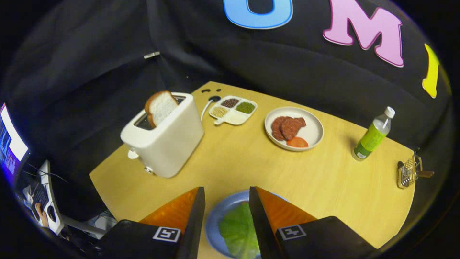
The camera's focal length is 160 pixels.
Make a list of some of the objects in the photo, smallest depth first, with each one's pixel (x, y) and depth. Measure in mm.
- white toaster: [163, 150]; 332 mm
- bread slice: [161, 104]; 349 mm
- orange tomato slice: [297, 141]; 453 mm
- brown meat patty: [289, 128]; 472 mm
- white bowl: [313, 132]; 479 mm
- white divided tray: [231, 116]; 567 mm

